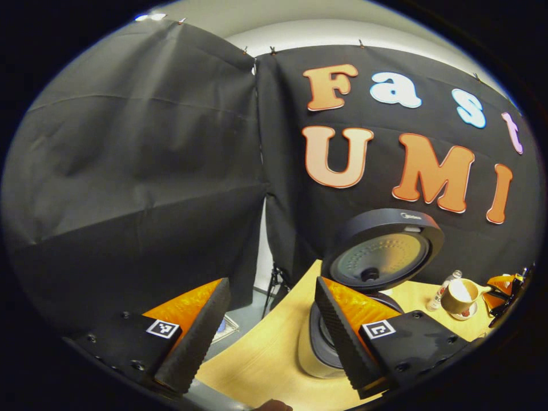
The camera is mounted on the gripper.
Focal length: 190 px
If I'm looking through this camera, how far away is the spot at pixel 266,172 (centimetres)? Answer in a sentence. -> Measured from the camera, the spot at pixel 266,172 is 103 centimetres away.
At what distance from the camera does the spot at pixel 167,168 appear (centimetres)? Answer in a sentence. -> The distance from the camera to the spot at pixel 167,168 is 49 centimetres.
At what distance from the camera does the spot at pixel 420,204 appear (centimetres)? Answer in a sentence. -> Measured from the camera, the spot at pixel 420,204 is 57 centimetres away.
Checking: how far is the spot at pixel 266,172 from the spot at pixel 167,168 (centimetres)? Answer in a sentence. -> Measured point to point, the spot at pixel 266,172 and the spot at pixel 167,168 are 62 centimetres apart.
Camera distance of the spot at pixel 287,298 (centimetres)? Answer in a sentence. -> Along the camera's viewing axis, the spot at pixel 287,298 is 56 centimetres out.
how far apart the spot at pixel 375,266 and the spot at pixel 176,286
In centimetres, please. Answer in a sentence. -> Measured point to point, the spot at pixel 375,266 and the spot at pixel 176,286 are 68 centimetres apart.
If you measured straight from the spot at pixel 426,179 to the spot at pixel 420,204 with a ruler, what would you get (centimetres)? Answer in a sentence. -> The spot at pixel 426,179 and the spot at pixel 420,204 are 12 centimetres apart.
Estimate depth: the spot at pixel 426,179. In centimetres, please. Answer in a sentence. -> The spot at pixel 426,179 appears at a camera distance of 53 centimetres.
